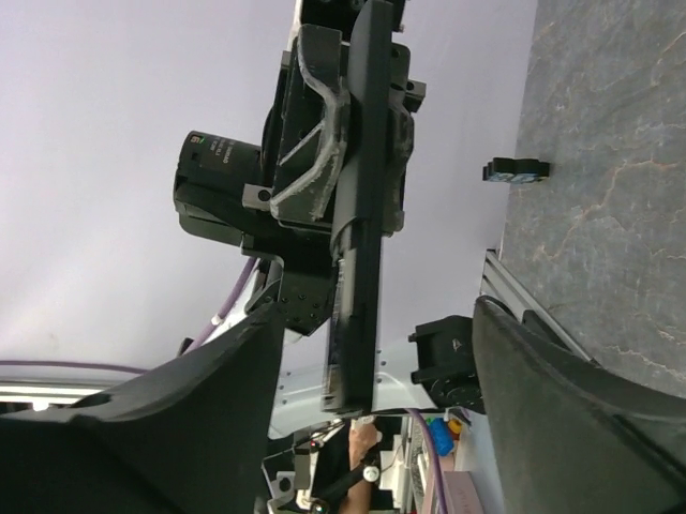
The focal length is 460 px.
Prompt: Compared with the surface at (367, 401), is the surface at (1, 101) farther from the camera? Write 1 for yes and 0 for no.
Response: 1

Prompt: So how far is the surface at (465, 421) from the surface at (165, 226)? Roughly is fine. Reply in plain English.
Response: The distance is about 60 centimetres.

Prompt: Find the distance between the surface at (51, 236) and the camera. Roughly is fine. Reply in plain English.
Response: The surface at (51, 236) sits about 77 centimetres away.

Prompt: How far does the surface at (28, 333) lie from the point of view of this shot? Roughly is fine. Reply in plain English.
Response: Around 83 centimetres.

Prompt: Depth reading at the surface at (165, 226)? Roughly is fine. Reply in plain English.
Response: 76 centimetres from the camera.

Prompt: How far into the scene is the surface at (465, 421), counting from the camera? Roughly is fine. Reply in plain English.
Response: Somewhere near 80 centimetres.

